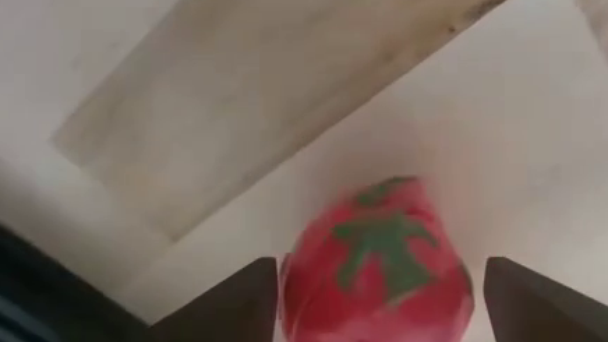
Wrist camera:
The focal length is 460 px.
Operator: how far the red tomato at 377,306 from gripper fingers
Report lengths in cm. Roughly is fine.
Robot: Around 2 cm, I'd say.
Operator: Is the fruit at 308,317 left or right of the gripper, and by how much in cm? Roughly is fine.
Robot: I'd say 2 cm left.
